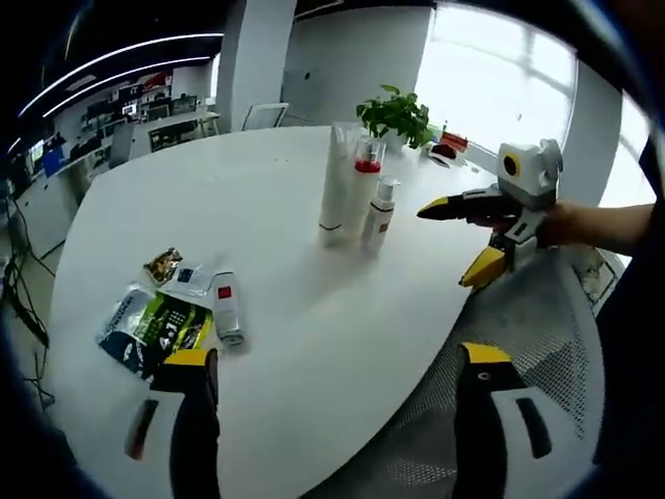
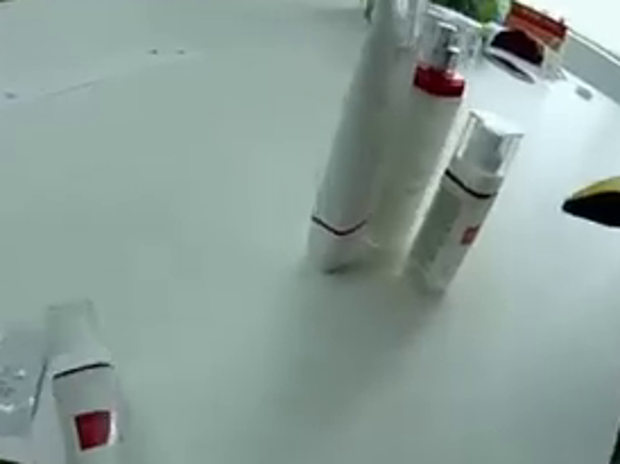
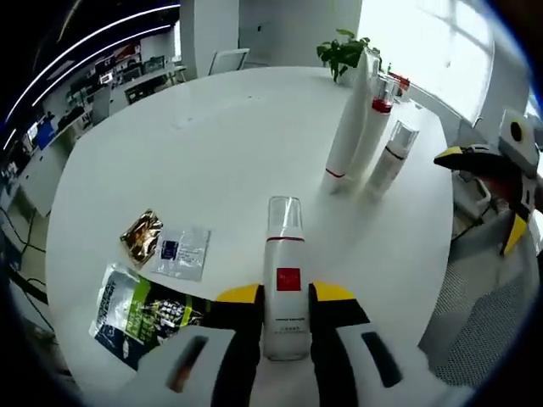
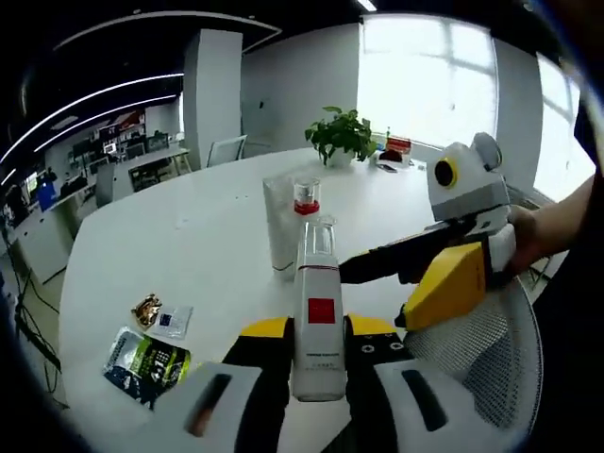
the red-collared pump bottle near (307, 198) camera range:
309 millimetres
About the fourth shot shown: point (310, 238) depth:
139 millimetres
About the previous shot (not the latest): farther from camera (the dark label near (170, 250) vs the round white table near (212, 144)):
The round white table
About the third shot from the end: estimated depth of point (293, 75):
590 millimetres
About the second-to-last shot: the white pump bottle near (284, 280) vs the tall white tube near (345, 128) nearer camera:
The white pump bottle
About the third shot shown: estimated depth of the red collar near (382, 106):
166 millimetres
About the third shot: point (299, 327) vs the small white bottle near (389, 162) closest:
Point (299, 327)
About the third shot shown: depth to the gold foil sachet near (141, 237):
177 millimetres
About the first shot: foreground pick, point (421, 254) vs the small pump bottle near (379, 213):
The small pump bottle near (379, 213)
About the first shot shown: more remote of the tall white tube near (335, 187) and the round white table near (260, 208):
The round white table
